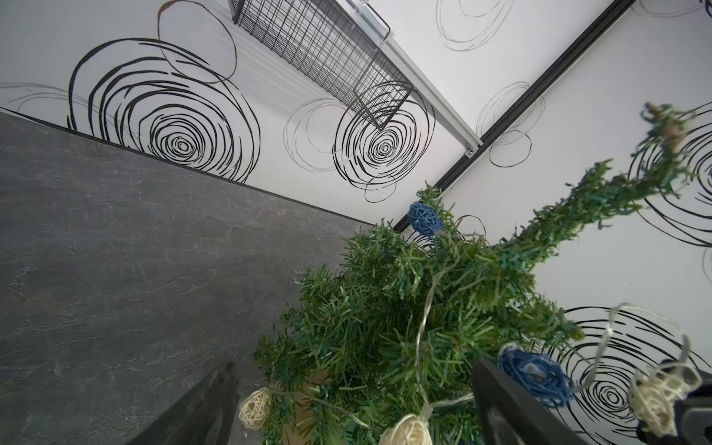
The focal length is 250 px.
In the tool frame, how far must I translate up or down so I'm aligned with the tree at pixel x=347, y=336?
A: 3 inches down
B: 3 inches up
A
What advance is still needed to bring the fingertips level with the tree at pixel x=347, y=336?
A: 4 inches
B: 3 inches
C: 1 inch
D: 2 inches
B
